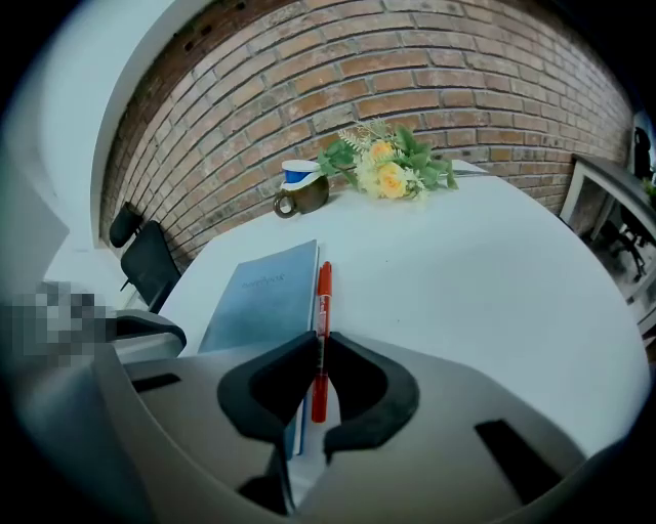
> Compute the depth of the red pen @ (323, 293) in camera coordinates. Use meters. Roughly is fine. Tell me briefly.
0.14 metres or so.
> The spot at (426, 305) or the blue notebook @ (262, 297): which one is nearer the camera? Tell me briefly.
It's the spot at (426, 305).
> At what distance from the camera does the spot at (441, 156) appear? Use meters. Roughly is fine. Tell me briefly.
It's roughly 0.35 metres from the lens.
> So how far is the blue notebook @ (262, 297) from the red pen @ (323, 293)? Use meters. Roughly is fine. Tell me briefly.
Close to 0.08 metres.
> Which is closer to where the photo was taken from, the spot at (427, 357) or the spot at (417, 145)? Tell me briefly.
The spot at (427, 357) is closer to the camera.
> Now find how far the spot at (313, 316) is from the spot at (427, 357). Use meters. Roughly is fine. Tell me briefly.
I get 0.10 metres.
> Estimate, in the real 3D scene, the distance from the spot at (417, 145) to the spot at (441, 156). Use meters. Roughly is fine. Tell me briefly.
About 0.32 metres apart.
> Do you think the spot at (313, 316) or the spot at (421, 200) is closer to the camera? Tell me briefly.
The spot at (313, 316) is closest.
